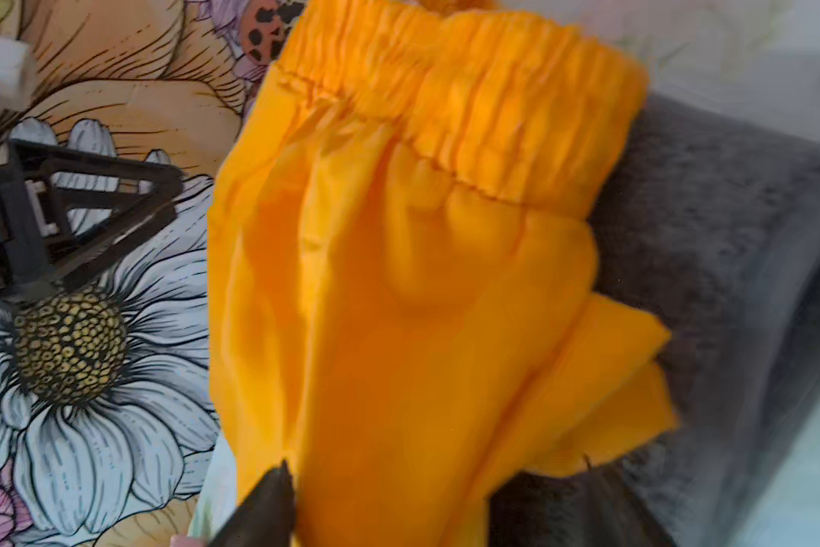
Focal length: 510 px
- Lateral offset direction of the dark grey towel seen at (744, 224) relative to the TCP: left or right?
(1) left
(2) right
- (2)
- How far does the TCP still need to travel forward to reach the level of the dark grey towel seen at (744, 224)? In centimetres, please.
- 3.1 cm
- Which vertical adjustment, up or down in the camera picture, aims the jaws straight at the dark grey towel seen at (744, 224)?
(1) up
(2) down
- (1)
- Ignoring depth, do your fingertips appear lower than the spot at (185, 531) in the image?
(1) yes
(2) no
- (2)
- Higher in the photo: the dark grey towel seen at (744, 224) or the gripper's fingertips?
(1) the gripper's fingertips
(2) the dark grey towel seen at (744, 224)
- (2)
